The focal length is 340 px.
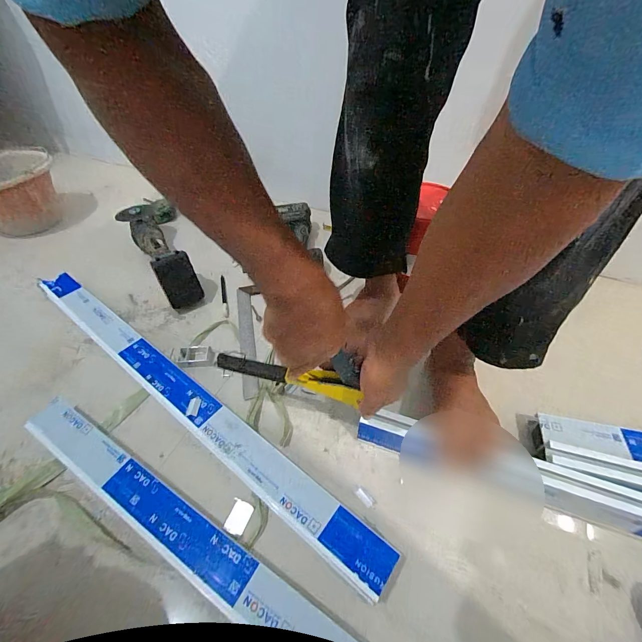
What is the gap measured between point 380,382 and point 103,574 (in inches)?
17.25

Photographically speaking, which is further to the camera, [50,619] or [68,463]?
[68,463]

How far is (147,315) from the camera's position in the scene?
754 millimetres

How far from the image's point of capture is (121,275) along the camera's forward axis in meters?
1.230

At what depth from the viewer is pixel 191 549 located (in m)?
0.422

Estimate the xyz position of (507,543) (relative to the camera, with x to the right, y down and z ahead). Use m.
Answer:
(0.252, 0.301, 0.456)

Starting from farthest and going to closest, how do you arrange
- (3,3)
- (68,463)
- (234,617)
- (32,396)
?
(3,3)
(32,396)
(68,463)
(234,617)

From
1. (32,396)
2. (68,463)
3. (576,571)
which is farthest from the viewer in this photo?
(32,396)

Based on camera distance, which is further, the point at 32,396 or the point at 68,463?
the point at 32,396

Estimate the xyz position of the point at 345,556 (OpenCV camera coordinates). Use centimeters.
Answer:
(3.1, 29.3, 42.0)

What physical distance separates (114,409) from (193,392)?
0.483 feet

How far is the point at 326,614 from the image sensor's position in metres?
0.383

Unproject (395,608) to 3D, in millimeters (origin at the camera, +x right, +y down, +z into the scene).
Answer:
(92, 353, 414)

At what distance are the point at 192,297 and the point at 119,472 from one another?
14.89 inches

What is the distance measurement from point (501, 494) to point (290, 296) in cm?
43.6

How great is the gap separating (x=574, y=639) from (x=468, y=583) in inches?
4.64

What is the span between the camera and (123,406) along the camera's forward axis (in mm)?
596

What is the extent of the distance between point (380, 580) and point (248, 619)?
156 millimetres

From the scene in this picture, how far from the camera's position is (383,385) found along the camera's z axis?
41.2 cm

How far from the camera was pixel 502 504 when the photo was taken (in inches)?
18.99

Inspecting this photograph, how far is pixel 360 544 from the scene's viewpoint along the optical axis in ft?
1.414

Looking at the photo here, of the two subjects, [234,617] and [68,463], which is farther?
[68,463]

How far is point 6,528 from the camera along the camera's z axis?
0.469 meters
